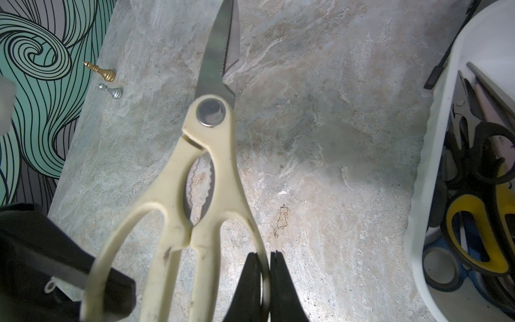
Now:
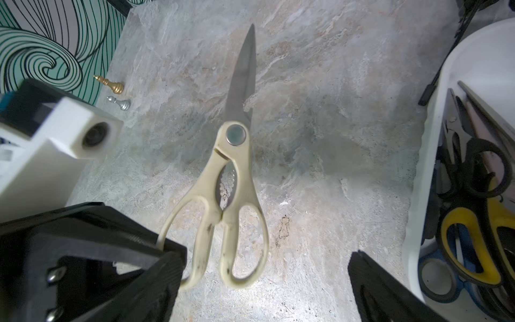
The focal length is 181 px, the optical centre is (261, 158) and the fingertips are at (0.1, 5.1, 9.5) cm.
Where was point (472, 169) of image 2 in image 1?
[480, 155]
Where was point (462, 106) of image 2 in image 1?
[470, 88]
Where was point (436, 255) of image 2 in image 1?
[439, 243]
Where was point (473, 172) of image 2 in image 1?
[481, 158]
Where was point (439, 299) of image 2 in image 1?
[441, 287]
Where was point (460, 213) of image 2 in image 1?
[466, 200]
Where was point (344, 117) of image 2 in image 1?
[345, 103]
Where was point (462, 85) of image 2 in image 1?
[471, 66]
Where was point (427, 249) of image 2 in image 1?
[431, 238]
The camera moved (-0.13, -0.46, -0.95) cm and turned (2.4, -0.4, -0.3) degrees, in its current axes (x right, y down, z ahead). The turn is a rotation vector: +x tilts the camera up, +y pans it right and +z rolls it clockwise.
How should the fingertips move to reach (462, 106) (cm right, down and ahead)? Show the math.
In image 1: (470, 88)
Lens distortion: small
Without the rotation = (470, 88) rotated by (-2.4, 0.4, 0.3) degrees = (470, 97)
Shift in y = 97 - 106 = -9 px, too small to triangulate
Depth by eye: about 19.1 cm
Right of the camera: about 21.2 cm
Down from the camera: about -5.2 cm
Offset = (right, down, depth) - fingertips = (21.2, -5.2, 19.1) - (0.1, 5.1, 9.5) = (21.1, -10.3, 9.6) cm
If I closed now, would that point be between the fingertips? no
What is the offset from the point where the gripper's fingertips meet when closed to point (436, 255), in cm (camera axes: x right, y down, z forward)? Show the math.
In image 1: (439, 243)
Lens distortion: small
Without the rotation = (439, 243) rotated by (-2.4, 0.4, 0.3) degrees = (445, 254)
Shift in x = 445 - 436 = 9 px, too small to triangulate
Depth by eye: about 16.7 cm
Right of the camera: about 16.2 cm
Down from the camera: about 8.3 cm
Offset = (right, down, depth) - fingertips = (16.2, 8.3, 16.7) - (0.1, 5.1, 9.5) = (16.1, 3.2, 7.2) cm
If I closed now, would that point be between the fingertips? no
